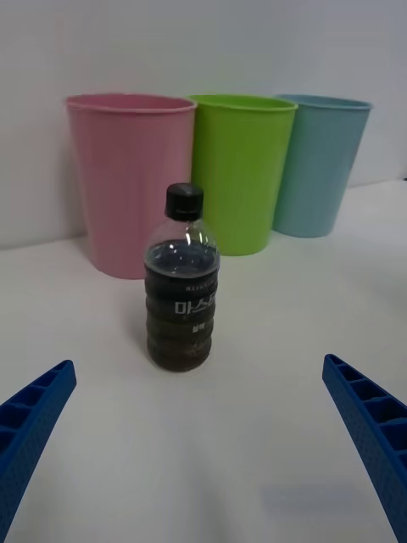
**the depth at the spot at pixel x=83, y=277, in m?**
The depth is 0.476 m.

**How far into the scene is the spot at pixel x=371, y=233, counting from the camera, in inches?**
About 25.3 in from the camera.

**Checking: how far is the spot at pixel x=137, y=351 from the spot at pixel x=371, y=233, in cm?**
About 51.4 cm.

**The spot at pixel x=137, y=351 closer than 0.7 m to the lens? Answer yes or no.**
Yes

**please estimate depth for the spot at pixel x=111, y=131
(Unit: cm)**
Looks like 36.4 cm.

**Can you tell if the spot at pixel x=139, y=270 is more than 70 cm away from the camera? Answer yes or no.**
No

